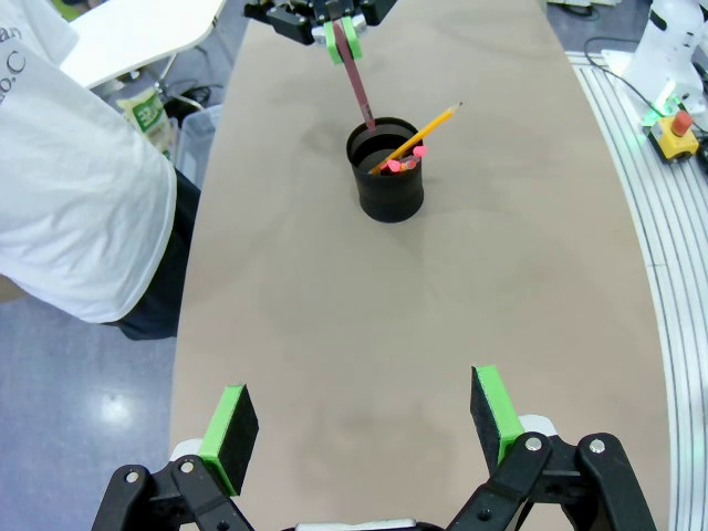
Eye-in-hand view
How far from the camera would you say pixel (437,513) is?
Around 364 mm
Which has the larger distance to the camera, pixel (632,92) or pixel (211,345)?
Pixel (632,92)
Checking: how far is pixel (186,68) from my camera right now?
Around 2163 mm
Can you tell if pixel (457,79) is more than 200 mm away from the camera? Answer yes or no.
Yes
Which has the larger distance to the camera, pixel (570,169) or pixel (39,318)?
Pixel (39,318)
